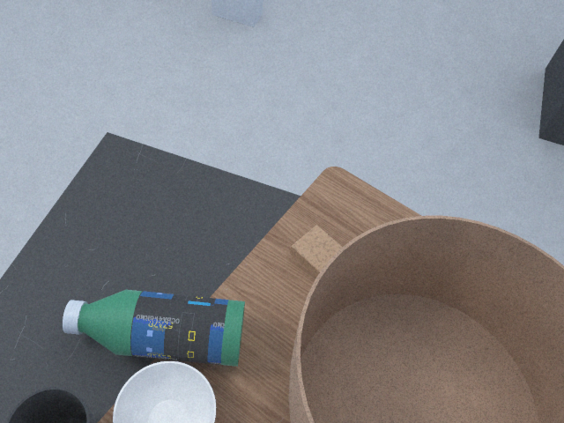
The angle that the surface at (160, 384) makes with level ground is 45°.
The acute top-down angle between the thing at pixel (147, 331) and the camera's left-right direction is 4°.
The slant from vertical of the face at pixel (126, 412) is 35°.
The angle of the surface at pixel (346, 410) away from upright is 90°.
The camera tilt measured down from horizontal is 56°.
